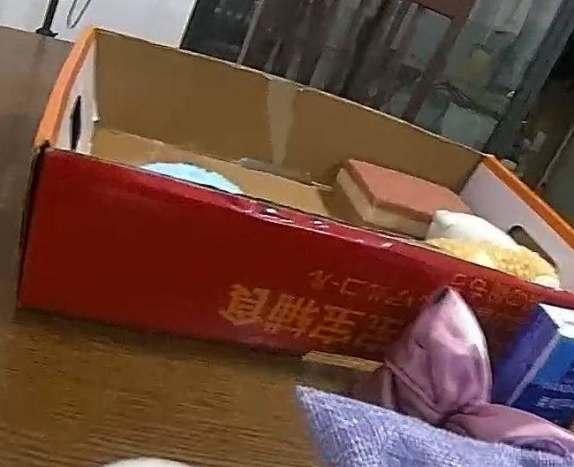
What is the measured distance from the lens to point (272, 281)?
0.269m

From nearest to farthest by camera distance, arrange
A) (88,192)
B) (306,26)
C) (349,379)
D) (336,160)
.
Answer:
(88,192) → (349,379) → (336,160) → (306,26)

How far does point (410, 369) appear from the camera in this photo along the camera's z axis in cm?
26.2

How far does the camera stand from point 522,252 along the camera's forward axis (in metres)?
0.369

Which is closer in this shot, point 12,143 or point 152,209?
point 152,209

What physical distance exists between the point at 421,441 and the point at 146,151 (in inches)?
12.91

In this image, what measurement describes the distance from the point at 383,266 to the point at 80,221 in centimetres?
12.4

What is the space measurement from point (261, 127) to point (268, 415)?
0.265 meters

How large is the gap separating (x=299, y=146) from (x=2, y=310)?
0.930 feet

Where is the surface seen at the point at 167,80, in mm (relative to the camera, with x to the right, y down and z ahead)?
(-83, -107, 444)

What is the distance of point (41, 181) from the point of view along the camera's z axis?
22.8cm

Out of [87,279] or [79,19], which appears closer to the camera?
[87,279]

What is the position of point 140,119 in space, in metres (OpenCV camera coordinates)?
(-0.103, -0.081, 0.454)

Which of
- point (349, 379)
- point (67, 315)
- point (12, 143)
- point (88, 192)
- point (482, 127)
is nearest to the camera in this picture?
point (88, 192)

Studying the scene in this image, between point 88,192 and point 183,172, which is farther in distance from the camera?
point 183,172

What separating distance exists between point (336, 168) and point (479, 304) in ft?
0.752

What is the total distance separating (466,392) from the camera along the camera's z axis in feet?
0.816

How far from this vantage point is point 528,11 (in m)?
2.115

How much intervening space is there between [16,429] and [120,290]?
75 millimetres

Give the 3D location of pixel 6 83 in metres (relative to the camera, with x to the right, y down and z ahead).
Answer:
(-0.216, -0.120, 0.468)

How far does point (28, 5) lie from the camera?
177.1 centimetres

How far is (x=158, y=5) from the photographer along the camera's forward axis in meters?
1.845

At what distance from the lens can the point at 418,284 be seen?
28.4 cm
